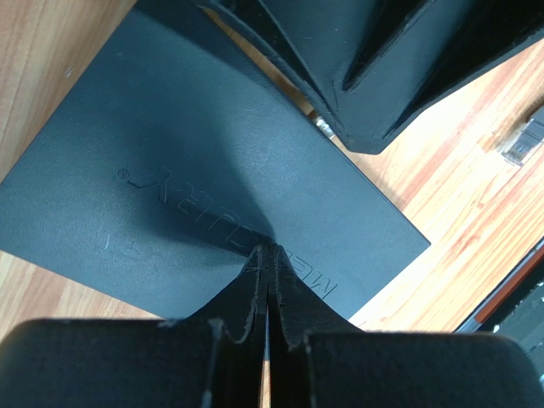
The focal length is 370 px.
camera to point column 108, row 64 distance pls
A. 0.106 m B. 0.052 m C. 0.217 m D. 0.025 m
A
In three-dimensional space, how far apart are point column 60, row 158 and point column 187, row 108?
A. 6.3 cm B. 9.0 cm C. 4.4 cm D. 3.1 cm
C
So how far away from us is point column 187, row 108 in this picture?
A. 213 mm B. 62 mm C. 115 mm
C
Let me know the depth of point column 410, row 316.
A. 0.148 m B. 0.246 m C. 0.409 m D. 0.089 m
B
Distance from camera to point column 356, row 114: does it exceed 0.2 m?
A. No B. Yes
A
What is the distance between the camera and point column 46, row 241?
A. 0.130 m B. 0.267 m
A
